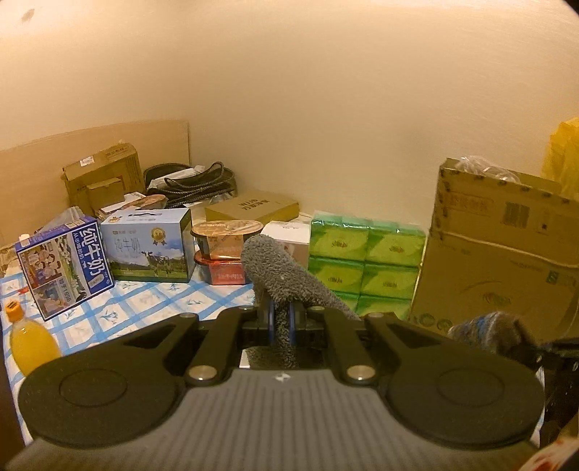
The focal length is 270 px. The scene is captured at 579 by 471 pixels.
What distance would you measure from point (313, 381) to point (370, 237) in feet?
1.788

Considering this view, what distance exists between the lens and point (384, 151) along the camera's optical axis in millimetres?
1012

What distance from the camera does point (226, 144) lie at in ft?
4.977

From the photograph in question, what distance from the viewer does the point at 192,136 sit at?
5.531 ft

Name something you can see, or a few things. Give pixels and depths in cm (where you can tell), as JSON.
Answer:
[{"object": "orange drink bottle", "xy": [28, 341]}, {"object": "large cardboard box", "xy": [503, 261], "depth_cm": 40.5}, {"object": "green tissue pack", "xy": [368, 267], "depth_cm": 58.8}, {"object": "blue-checked tablecloth", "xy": [144, 300], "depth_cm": 67.8}, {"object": "fuzzy grey sock", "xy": [274, 268]}]

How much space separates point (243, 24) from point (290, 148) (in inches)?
32.08

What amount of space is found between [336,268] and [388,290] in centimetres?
13.7

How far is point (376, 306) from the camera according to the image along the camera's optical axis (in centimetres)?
60.6

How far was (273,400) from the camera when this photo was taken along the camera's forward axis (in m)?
0.052

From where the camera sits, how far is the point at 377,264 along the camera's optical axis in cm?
58.1

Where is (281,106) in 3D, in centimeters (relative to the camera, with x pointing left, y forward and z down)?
(0.4, 123.4, -60.1)

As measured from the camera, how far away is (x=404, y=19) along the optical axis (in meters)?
0.762

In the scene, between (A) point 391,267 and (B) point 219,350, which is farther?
(A) point 391,267

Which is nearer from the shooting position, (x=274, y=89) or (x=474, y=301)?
(x=474, y=301)

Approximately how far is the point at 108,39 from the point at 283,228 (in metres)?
1.555

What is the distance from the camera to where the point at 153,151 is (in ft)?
4.932

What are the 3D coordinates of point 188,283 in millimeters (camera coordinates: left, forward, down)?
(285, 781, 164)

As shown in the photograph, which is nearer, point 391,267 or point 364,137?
point 391,267
